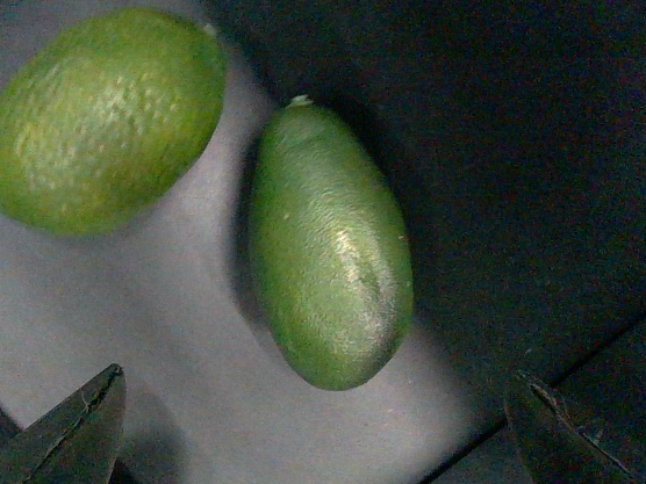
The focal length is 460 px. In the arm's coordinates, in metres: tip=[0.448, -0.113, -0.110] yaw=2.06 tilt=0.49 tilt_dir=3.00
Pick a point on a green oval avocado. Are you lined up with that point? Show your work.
Green oval avocado: at (329, 246)
Where the gripper would land: (226, 305)
Offset right in the image ~ 0.019 m
Offset up in the image ~ 0.027 m
Image right, in the arm's axes = (cos(yaw), sin(yaw)) = (cos(2.06), sin(2.06)) = (-0.470, 0.883)
Image up, in the arm's axes = (-sin(yaw), cos(yaw)) = (-0.883, -0.470)
Move = offset right * image right + offset up * image up = 0.019 * (-0.470, 0.883) + 0.027 * (-0.883, -0.470) = (-0.033, 0.004) m
Goal = tip + move = (0.448, -0.113) + (-0.033, 0.004) = (0.415, -0.109) m
Length of the move = sqrt((-0.033)**2 + 0.004**2) = 0.033 m
Lined up (within 0.02 m)? 0.033 >= 0.02, so no
